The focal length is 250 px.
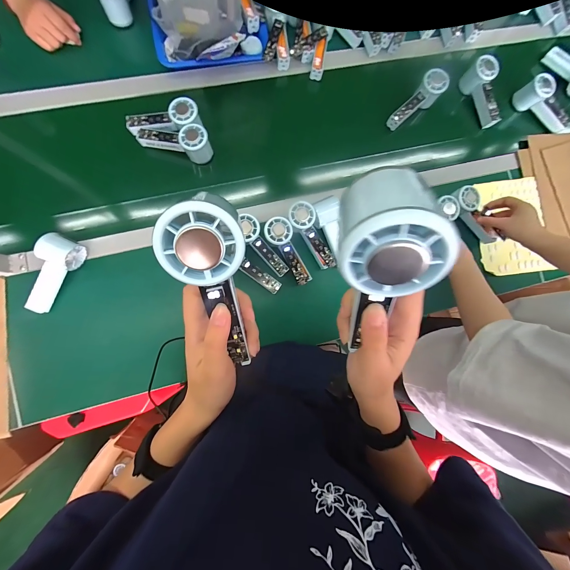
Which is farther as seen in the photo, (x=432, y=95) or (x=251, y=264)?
(x=432, y=95)

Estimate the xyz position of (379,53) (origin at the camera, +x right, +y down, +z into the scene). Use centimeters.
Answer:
(22.9, -56.3, 61.6)

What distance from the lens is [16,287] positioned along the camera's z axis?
0.479 m

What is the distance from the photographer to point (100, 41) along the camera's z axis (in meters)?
0.576

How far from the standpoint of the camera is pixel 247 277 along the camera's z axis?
1.691 feet

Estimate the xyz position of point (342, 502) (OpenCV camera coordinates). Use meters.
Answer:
(0.044, 0.169, 0.197)

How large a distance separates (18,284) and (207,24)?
62.7 cm

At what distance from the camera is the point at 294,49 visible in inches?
22.59

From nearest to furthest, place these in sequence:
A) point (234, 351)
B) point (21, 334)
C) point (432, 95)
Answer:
1. point (234, 351)
2. point (21, 334)
3. point (432, 95)

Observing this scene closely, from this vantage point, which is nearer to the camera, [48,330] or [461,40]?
[48,330]

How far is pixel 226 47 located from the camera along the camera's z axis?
1.622 ft

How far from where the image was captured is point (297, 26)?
1.872 feet

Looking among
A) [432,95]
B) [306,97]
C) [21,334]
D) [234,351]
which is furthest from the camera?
[306,97]

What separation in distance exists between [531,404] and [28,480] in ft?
5.412

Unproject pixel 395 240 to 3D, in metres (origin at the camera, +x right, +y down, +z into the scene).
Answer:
(0.054, -0.022, 0.123)

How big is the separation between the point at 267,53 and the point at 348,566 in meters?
0.805

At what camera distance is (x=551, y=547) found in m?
1.132

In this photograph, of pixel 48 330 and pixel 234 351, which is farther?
pixel 48 330

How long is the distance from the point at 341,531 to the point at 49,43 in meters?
0.925

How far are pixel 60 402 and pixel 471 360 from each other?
72.0 cm

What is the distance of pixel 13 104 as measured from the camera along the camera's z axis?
0.545 metres

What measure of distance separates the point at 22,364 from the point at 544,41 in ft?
4.793

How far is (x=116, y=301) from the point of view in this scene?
558mm
